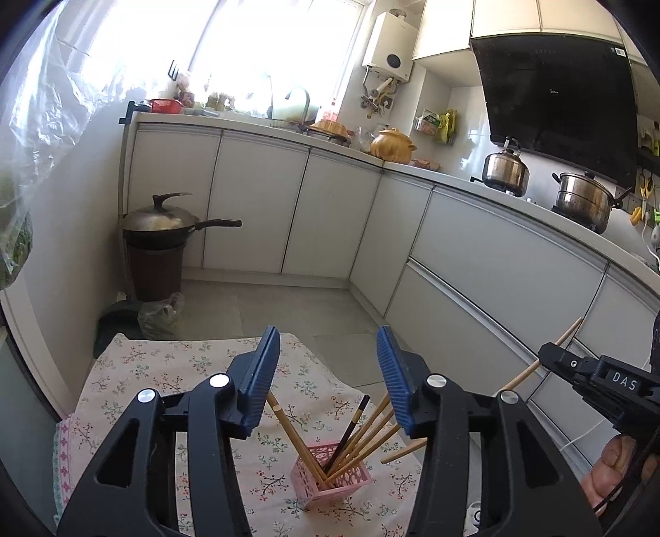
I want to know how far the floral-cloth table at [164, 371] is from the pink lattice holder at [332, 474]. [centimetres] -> 35.2 cm
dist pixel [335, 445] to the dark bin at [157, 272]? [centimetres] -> 84.6 cm
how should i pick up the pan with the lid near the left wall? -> by its long handle, keeping it level
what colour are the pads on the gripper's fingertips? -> they're blue.
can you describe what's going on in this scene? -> it's a kitchen with pale cabinets running along the back and right side, with pots on the counter and a bright window behind. in front, a gripper with two fingers is over a table with a floral cloth, where a small basket holds some sticks. a hand is holding a black device at the right edge.
